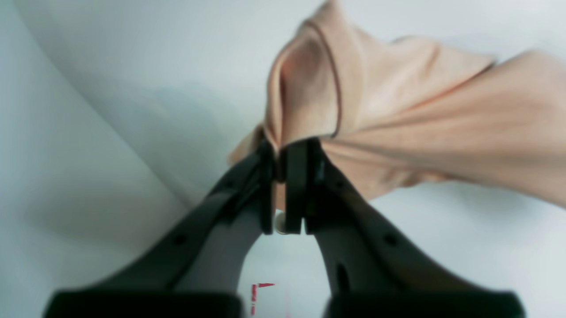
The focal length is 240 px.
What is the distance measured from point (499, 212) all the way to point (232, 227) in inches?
25.18

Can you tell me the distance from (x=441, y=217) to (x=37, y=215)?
81.4cm

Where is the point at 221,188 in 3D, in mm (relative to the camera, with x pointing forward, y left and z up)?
(83, 23, -9)

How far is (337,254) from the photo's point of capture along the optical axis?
0.082 metres

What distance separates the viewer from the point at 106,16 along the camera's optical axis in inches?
17.91

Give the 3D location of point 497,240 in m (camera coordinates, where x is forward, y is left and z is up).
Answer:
(0.471, -0.416, -0.156)

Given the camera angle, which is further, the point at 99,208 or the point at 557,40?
the point at 99,208

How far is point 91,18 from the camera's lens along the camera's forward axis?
45.7cm

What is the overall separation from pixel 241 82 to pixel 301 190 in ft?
1.596

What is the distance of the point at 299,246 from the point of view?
57.7 cm

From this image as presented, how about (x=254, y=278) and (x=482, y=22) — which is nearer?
(x=482, y=22)

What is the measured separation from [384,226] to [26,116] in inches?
25.17

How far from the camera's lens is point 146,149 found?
26.00 inches

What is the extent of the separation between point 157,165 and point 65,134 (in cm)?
23.7

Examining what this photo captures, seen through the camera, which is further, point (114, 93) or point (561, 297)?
point (114, 93)

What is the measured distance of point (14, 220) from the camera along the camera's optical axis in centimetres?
40.5

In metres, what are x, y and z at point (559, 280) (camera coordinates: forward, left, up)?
(0.399, -0.465, -0.205)

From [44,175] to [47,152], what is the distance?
46mm

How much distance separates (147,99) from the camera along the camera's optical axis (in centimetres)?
56.9

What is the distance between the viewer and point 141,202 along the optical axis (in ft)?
2.146

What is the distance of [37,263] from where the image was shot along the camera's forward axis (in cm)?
42.8
